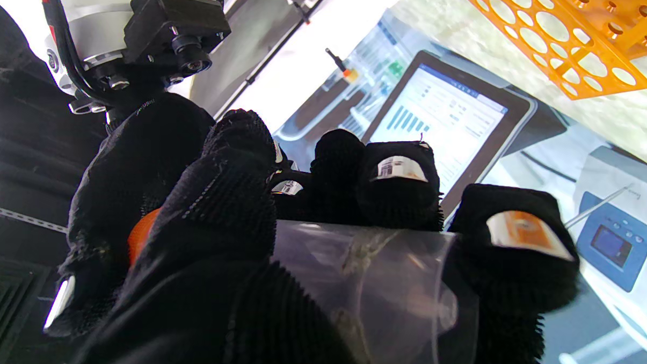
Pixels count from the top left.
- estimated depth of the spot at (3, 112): 2267 millimeters
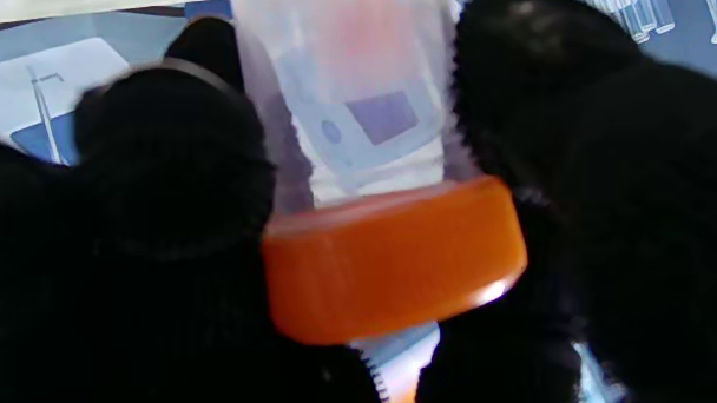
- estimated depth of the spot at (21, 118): 508 millimeters
